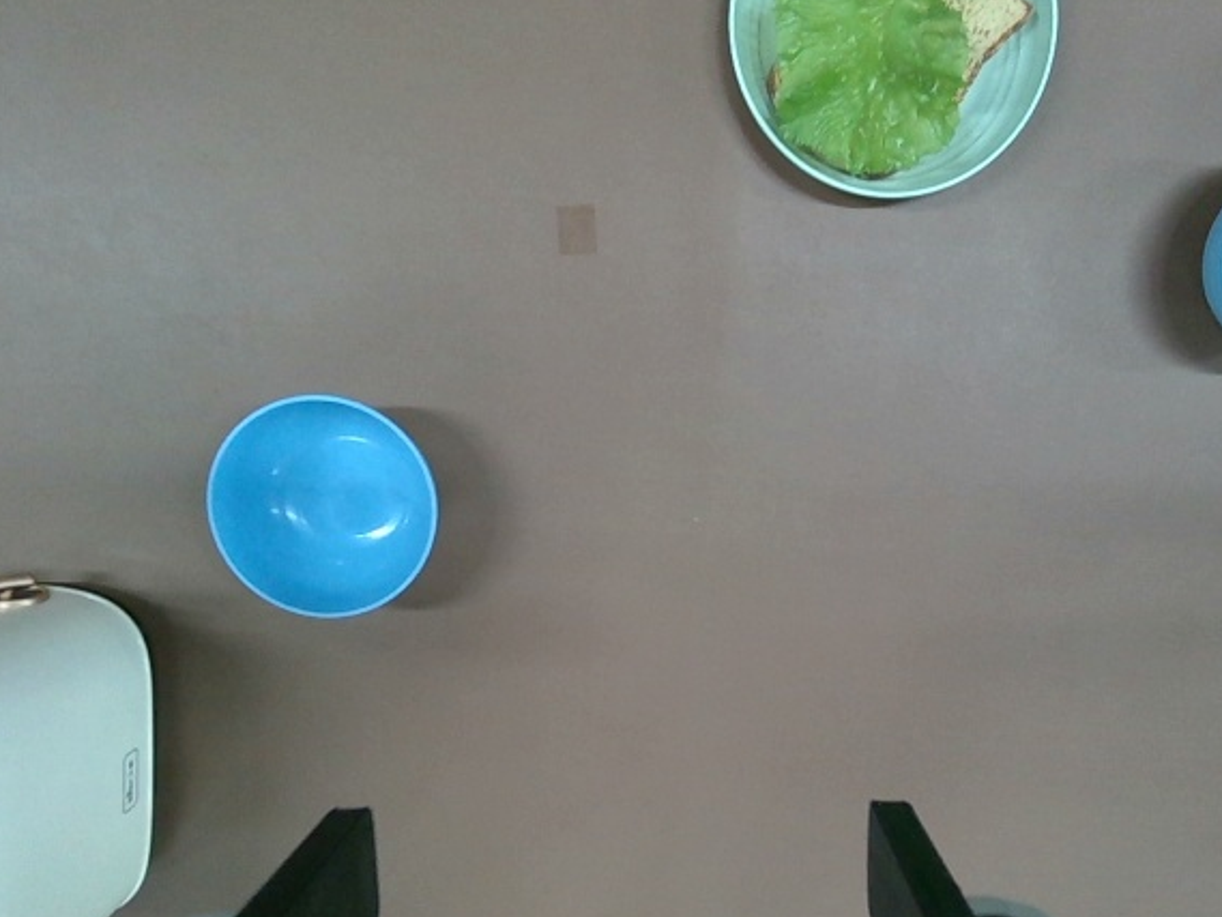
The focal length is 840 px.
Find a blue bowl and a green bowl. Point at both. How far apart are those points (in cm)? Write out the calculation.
Blue bowl: at (321, 490), depth ≈ 53.5 cm
Green bowl: at (1004, 97), depth ≈ 50.9 cm
Difference in the image plane ≈ 49.4 cm
Depth difference = 53.5 − 50.9 = 2.6 cm
Straight-line distance = √(difference in the image plane² + depth difference²) = √(49.4² + 2.6²) = 49.5 cm
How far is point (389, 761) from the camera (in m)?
0.576
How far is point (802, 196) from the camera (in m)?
0.524
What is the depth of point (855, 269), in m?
0.533
